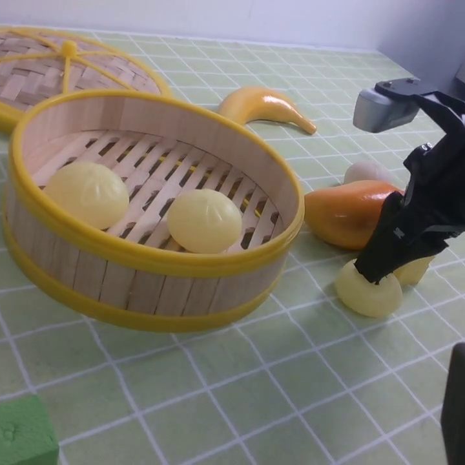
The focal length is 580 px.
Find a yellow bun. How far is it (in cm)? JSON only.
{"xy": [372, 299], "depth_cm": 47.1}
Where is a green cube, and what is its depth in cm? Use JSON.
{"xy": [8, 430], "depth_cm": 27.5}
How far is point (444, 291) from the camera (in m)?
0.569
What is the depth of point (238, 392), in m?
0.382
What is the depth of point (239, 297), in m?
0.415
